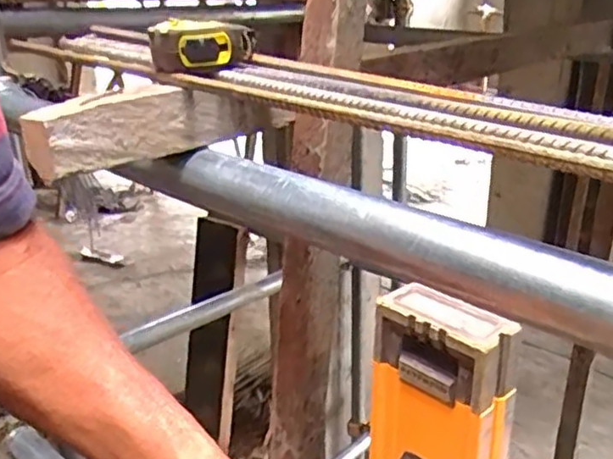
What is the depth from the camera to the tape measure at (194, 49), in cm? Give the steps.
Edge pixels: (148, 43), (254, 46)
Actual span across the view ~ 8.4 cm
Span in pixels = sqrt((254 - 148)**2 + (46 - 43)**2) = 106 px
Focal length ~ 650 px
Depth = focal length * actual span / span in pixels = 650 * 8.4 / 106 = 51.5 cm
